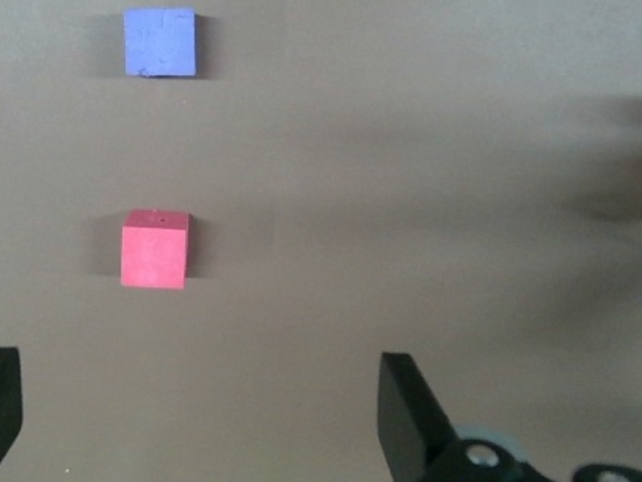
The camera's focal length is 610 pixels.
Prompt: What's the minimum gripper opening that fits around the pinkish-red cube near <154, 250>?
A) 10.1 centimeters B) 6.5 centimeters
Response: B)

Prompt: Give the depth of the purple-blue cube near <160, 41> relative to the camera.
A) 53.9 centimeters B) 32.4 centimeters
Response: A)

